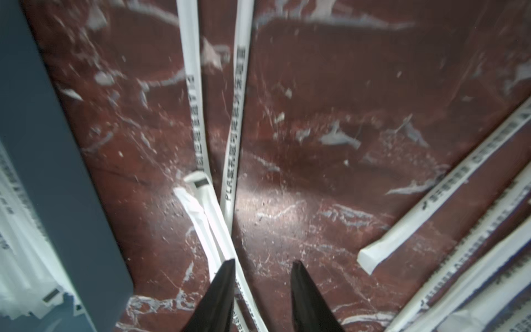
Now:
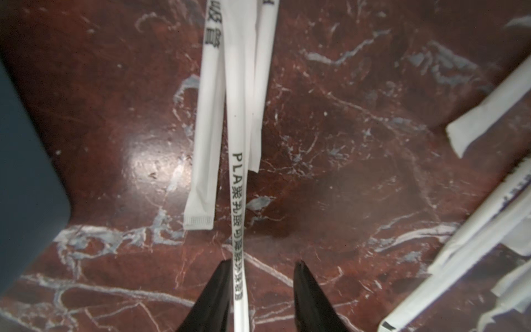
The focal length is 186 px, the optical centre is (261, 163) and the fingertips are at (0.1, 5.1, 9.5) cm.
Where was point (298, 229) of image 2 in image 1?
[267, 307]
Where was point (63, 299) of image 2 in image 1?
out of view
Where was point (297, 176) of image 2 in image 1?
[261, 276]
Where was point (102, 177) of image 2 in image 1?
[149, 271]
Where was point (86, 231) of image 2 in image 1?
[140, 298]
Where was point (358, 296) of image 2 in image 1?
out of view
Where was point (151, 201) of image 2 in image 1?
[175, 285]
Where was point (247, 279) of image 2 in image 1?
out of view
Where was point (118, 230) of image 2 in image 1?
[157, 299]
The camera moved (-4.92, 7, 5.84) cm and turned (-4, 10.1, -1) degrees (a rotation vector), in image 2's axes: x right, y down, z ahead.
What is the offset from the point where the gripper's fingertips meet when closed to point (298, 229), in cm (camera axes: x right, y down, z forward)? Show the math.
In image 1: (267, 307)
Lens distortion: small
Without the rotation = (267, 307) rotated by (4, -10.1, 1) degrees = (232, 288)
Parallax in x = 232 - 298 = -66 px
Pixels from centre = 232 - 261 = -29 px
Depth = (focal length * move right - pixels from centre * move ahead) / parallax = (186 * (-4.92) - (-29) * 5.84) / (-66) = (-915.12 - (-169.36)) / (-66) = -745.76 / (-66) = 11.3 cm
Right of the camera ~ 2.2 cm
Down from the camera ~ 3.7 cm
Offset = (right, down, depth) - fingertips = (2.2, 3.7, 11.3) - (0.1, 5.1, 9.5) = (2.1, -1.4, 1.8) cm
If I closed now, would that point be between the fingertips? no
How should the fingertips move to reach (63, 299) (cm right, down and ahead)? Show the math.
In image 1: out of view, so can't triangulate
Estimated depth ~ 11.3 cm
Right of the camera ~ -12.1 cm
Down from the camera ~ 7.7 cm
Offset = (right, down, depth) - fingertips = (-12.1, 7.7, 11.3) - (0.1, 5.1, 9.5) = (-12.2, 2.6, 1.8) cm
If I closed now, would that point be between the fingertips? no
